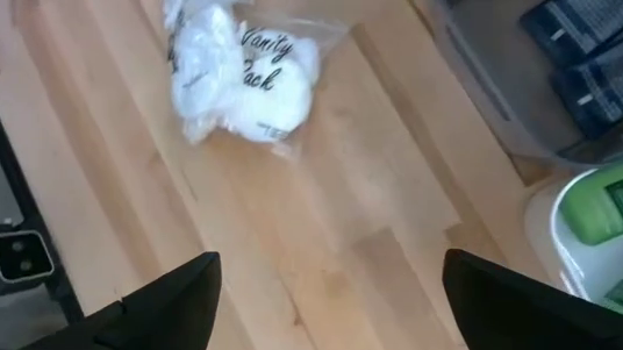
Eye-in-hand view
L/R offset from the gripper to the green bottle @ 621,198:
6.1 inches right
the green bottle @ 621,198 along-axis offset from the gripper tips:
3.6 inches
